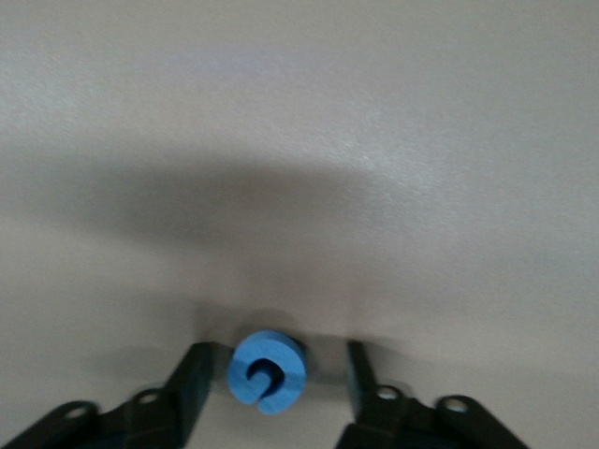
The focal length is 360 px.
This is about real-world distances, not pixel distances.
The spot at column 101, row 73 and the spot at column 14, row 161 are 5.1 cm apart.
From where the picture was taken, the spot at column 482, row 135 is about 14.4 cm away.
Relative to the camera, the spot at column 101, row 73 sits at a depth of 14.1 cm.
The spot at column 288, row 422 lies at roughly 15.9 cm from the camera.
